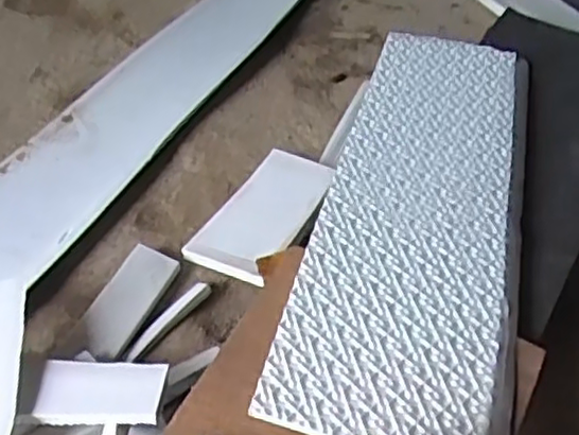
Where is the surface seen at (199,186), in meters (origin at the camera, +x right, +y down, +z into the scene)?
(-0.099, -0.034, 0.800)

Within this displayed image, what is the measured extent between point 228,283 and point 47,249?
181 mm

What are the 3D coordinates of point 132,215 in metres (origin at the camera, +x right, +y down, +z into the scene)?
(-0.167, -0.002, 0.765)

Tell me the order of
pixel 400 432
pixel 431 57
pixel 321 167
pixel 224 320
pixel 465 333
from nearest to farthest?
pixel 400 432, pixel 465 333, pixel 224 320, pixel 321 167, pixel 431 57

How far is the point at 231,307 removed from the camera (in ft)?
2.27

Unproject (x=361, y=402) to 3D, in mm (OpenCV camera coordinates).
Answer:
(52, 134, 530)

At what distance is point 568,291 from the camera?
695 mm

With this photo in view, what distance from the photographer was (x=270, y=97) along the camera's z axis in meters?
0.92

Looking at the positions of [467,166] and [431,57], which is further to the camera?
[431,57]

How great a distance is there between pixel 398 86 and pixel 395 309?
321 mm

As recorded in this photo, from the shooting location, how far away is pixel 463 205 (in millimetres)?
680

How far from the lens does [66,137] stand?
0.83 m

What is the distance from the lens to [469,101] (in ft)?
2.65

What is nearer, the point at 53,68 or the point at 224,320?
the point at 224,320

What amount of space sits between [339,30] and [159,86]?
11.18 inches

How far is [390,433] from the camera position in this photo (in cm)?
51.5

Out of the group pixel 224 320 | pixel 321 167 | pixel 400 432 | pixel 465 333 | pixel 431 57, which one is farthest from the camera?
pixel 431 57

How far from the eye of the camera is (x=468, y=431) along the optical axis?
1.709 feet

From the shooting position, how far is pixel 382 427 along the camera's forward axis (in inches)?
20.39

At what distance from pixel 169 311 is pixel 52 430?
0.17m

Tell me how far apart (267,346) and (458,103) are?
1.243ft

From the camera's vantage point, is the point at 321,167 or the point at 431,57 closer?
the point at 321,167

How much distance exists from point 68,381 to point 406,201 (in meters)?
0.34
